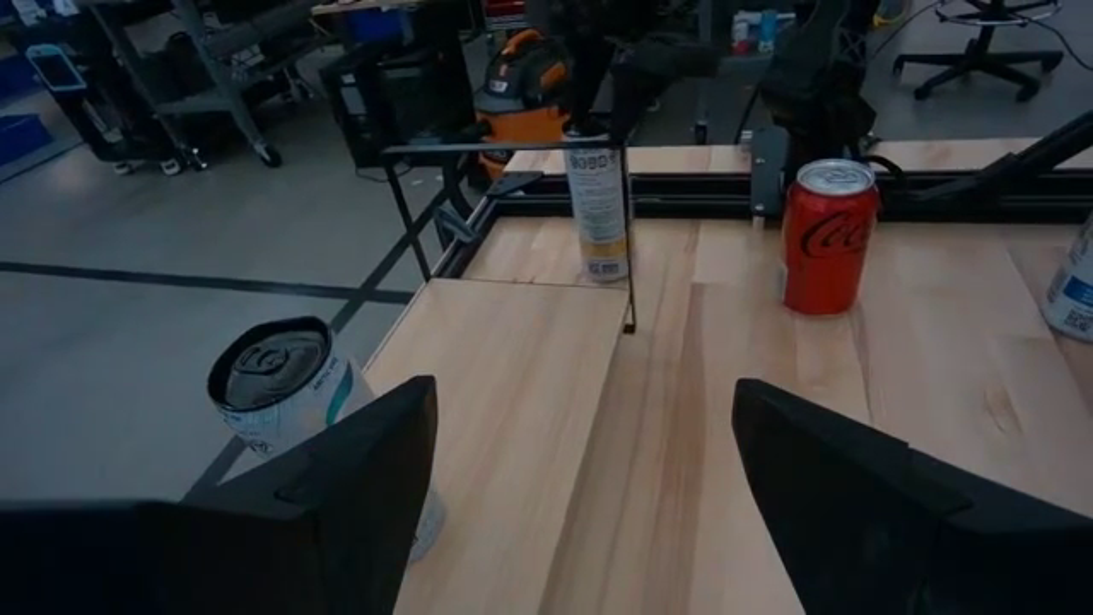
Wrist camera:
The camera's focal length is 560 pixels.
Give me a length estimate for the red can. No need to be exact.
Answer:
13 cm
